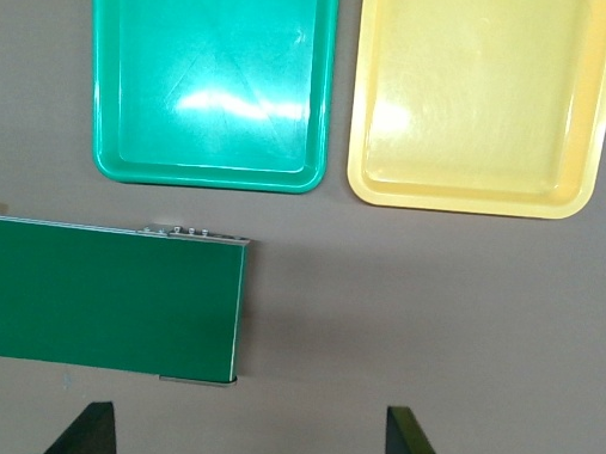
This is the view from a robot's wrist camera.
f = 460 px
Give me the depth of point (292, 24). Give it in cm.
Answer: 50.4 centimeters
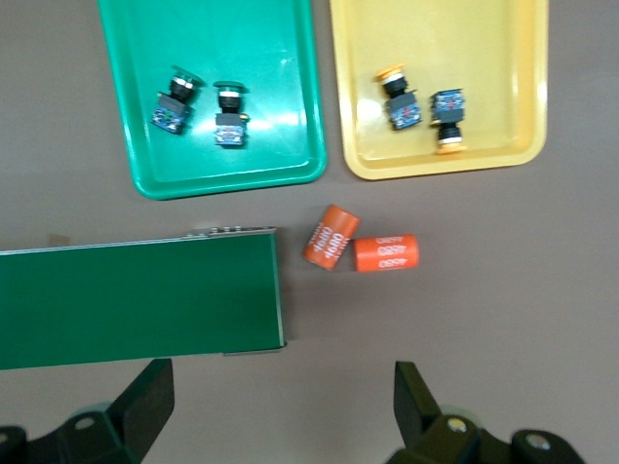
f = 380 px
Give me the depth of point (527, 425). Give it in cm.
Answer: 58.9 centimeters
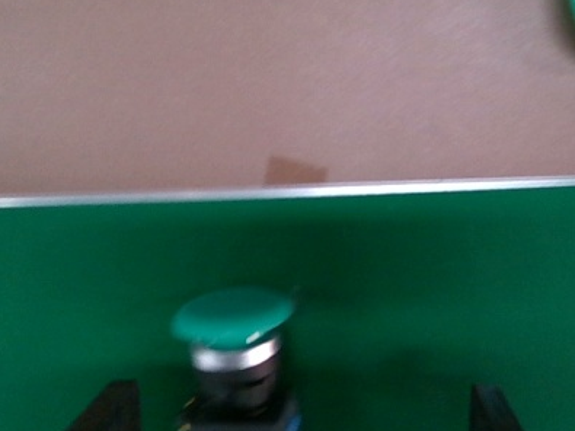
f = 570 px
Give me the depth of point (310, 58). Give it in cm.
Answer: 26.6 centimeters
